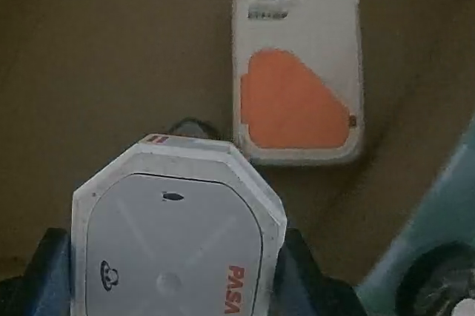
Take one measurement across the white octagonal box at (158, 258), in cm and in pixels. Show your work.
Physical size ≈ 5.1 cm
Endpoints: (70, 246), (274, 274)
Size in pixels = sqrt((274 - 70)^2 + (274 - 246)^2) = 206 px
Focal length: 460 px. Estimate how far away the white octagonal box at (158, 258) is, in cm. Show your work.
Depth = focal length * physical size / size in pixels = 460 * 5.1 / 206 = 11.4 cm
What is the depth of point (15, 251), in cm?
26.0
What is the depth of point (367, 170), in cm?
20.5
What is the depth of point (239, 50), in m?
0.21
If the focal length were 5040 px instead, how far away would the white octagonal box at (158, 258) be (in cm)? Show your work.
Depth = focal length * physical size / size in pixels = 5040 * 5.1 / 206 = 124.8 cm
